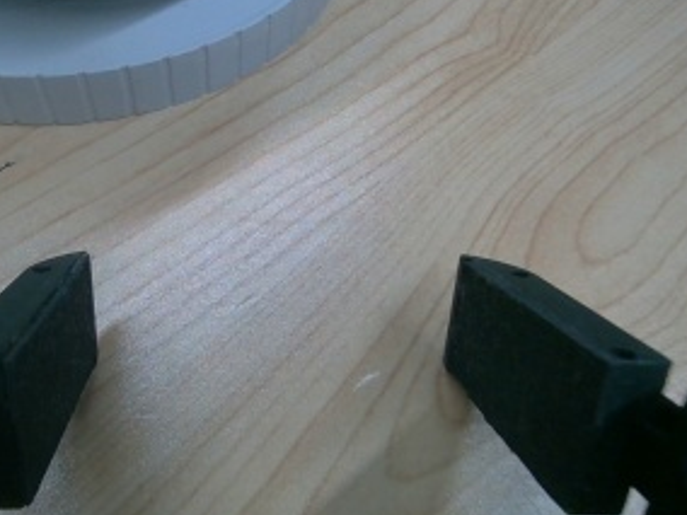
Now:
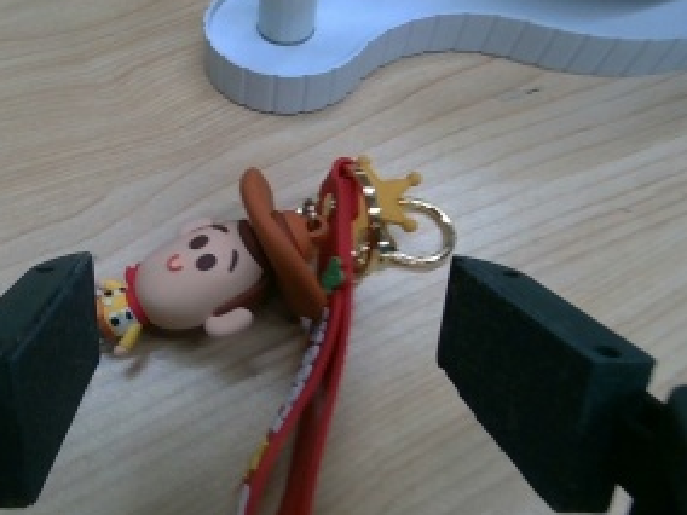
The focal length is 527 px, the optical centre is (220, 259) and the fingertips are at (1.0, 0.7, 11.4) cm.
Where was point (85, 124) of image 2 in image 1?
out of view
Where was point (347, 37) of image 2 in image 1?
out of view
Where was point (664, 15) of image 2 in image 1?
[152, 28]
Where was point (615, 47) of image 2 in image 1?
[89, 83]
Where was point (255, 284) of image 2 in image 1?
out of view
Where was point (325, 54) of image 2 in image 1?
out of view
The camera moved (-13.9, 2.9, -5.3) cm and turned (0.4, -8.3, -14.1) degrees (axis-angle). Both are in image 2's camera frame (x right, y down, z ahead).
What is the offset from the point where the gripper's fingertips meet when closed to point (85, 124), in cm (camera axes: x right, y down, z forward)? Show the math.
In image 1: out of view, so can't triangulate
Depth by eye ≈ 18.0 cm
Right of the camera = (x - centre x) * depth / focal length = (85 - 220) * 18.0 / 527 = -4.6 cm
Down from the camera = (y - centre y) * depth / focal length = (124 - 259) * 18.0 / 527 = -4.6 cm
From the fingertips = (right, down, depth) - fingertips = (-4.6, -4.6, 18.0) - (1.0, 0.7, 11.4) = (-5.6, -5.3, 6.6) cm
Between the fingers? no
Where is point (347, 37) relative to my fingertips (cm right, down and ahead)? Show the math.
In image 1: out of view, so can't triangulate
Depth by eye ≈ 18.1 cm
Right of the camera = (x - centre x) * depth / focal length = (347 - 220) * 18.1 / 527 = 4.4 cm
Down from the camera = (y - centre y) * depth / focal length = (37 - 259) * 18.1 / 527 = -7.6 cm
From the fingertips = (right, down, depth) - fingertips = (4.4, -7.6, 18.1) - (1.0, 0.7, 11.4) = (3.4, -8.3, 6.7) cm
Between the fingers? no
